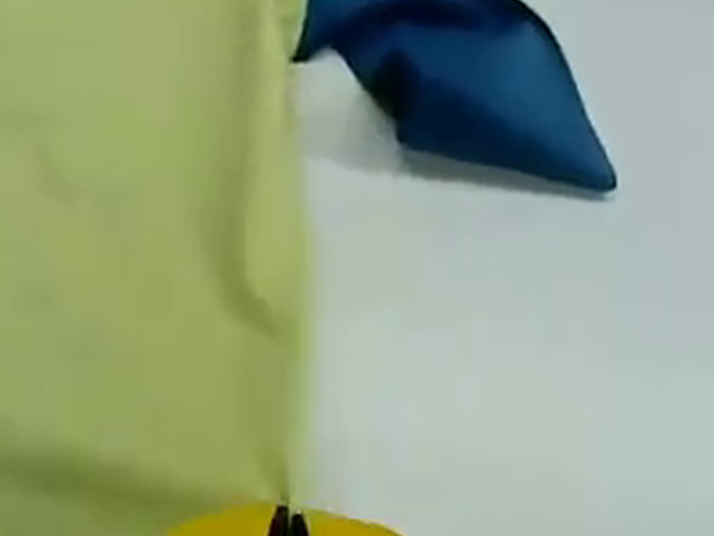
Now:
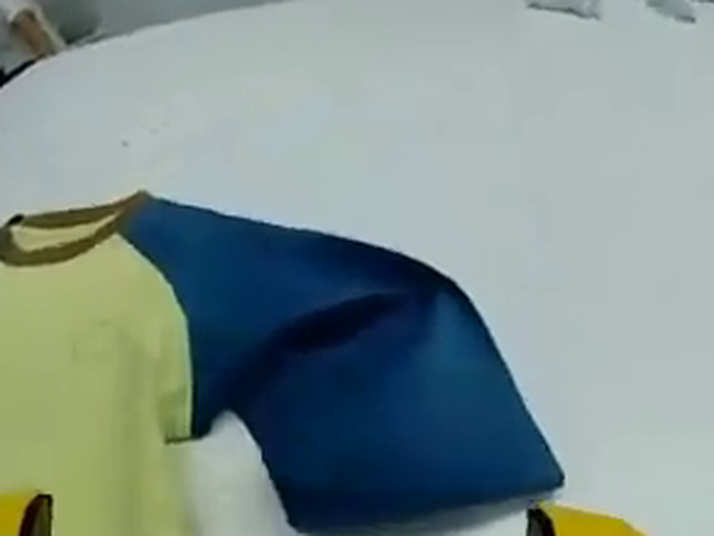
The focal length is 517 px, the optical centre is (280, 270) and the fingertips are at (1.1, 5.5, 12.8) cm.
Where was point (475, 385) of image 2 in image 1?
[553, 88]
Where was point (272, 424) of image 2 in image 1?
[378, 64]
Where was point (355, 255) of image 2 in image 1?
out of view
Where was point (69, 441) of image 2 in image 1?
[179, 50]
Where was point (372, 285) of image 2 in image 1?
out of view
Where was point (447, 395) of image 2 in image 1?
[531, 84]
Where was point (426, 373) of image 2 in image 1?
[515, 68]
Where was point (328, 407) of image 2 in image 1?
[431, 64]
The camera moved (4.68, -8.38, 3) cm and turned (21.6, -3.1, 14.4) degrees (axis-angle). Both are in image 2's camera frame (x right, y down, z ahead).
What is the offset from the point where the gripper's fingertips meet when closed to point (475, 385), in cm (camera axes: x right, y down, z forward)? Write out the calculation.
Match in image 1: (553, 88)
Lens distortion: too large to triangulate
Depth by eye: about 19.9 cm
Right of the camera: about 8.0 cm
Down from the camera: about 4.7 cm
Offset = (right, down, depth) - fingertips = (8.0, 4.7, 19.9) - (1.1, 5.5, 12.8) = (6.9, -0.8, 7.1) cm
If I closed now, would that point be between the fingertips? no
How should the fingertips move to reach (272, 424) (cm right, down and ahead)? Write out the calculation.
Match in image 1: (378, 64)
Lens distortion: too large to triangulate
Depth by eye: about 21.0 cm
Right of the camera = (x - centre x) * depth / focal length = (272 - 280) * 21.0 / 517 = -0.3 cm
Down from the camera = (y - centre y) * depth / focal length = (424 - 270) * 21.0 / 517 = 6.3 cm
Offset = (right, down, depth) - fingertips = (-0.3, 6.3, 21.0) - (1.1, 5.5, 12.8) = (-1.4, 0.8, 8.2) cm
If I closed now, would that point be between the fingertips? no
